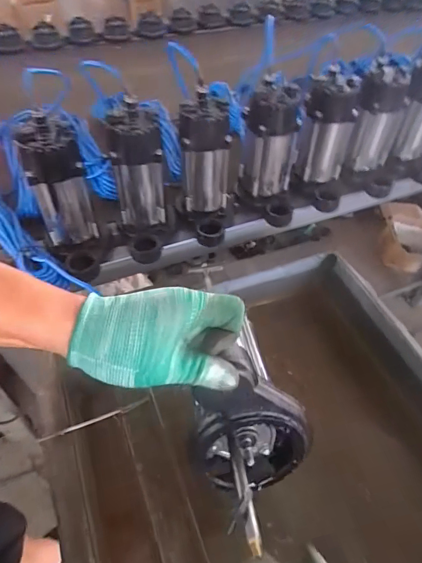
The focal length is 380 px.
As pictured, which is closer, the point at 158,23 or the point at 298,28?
the point at 158,23

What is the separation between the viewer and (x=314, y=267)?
77.7 centimetres

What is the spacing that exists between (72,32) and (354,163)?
1123 mm

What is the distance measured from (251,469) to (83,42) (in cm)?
151.7

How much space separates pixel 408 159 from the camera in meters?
0.904

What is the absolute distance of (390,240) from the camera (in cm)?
177.5

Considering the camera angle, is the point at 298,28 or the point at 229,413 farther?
the point at 298,28

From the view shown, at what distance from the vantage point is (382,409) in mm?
811

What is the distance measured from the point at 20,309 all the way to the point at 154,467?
0.315 meters

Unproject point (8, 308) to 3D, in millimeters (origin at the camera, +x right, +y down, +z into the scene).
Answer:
(-145, 19, 273)

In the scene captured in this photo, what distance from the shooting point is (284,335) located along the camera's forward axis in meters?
0.876

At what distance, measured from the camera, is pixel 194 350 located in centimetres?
30.0

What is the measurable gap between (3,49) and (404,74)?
1245 millimetres

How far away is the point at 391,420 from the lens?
79.8cm

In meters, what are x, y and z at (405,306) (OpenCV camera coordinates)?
(0.828, 0.108, 1.629)

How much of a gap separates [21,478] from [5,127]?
102.0 cm

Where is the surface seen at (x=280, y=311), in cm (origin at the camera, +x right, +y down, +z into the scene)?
(15.6, 6.7, 86.0)

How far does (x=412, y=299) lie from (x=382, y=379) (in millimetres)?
929

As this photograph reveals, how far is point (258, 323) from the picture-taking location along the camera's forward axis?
0.871 meters

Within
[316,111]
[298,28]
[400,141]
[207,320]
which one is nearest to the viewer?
[207,320]

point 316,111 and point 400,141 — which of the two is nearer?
point 316,111

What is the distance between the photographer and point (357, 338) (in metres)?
0.839

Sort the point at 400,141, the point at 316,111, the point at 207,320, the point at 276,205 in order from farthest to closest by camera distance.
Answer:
1. the point at 400,141
2. the point at 276,205
3. the point at 316,111
4. the point at 207,320
